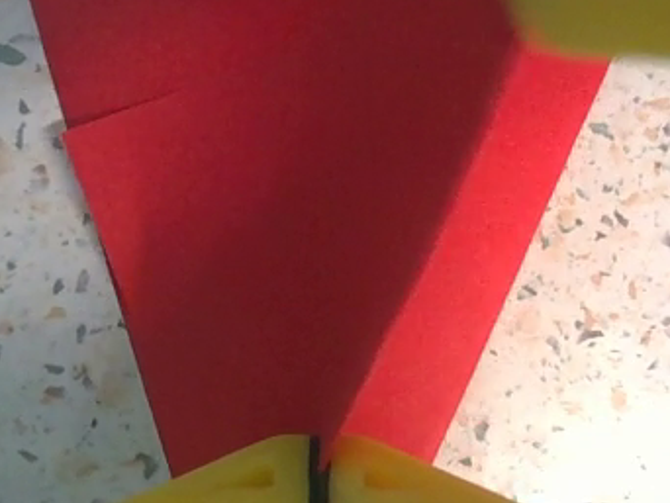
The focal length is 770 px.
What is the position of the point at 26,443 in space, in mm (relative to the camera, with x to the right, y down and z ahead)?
(-42, 26, 103)

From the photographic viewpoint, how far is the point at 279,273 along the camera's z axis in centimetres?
11.0

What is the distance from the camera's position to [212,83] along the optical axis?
4.36 inches

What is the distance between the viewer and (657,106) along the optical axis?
0.414 feet

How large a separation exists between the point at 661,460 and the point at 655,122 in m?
0.054

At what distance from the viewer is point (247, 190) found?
110 mm

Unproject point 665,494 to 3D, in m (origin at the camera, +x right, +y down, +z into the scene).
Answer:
(0.051, 0.037, 0.121)

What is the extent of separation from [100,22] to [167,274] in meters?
0.038

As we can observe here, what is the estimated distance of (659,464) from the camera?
4.79 inches

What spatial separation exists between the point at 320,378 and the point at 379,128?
38 mm

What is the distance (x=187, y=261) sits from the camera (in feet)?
0.355

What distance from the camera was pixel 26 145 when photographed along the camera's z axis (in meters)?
0.105

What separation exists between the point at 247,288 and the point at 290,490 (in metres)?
0.039

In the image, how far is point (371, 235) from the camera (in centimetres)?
11.3

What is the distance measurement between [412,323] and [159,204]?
0.041 m

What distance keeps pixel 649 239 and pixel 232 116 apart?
0.069m

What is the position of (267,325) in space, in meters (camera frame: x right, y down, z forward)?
(-0.010, 0.010, 0.109)

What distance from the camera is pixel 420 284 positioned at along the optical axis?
0.114 meters
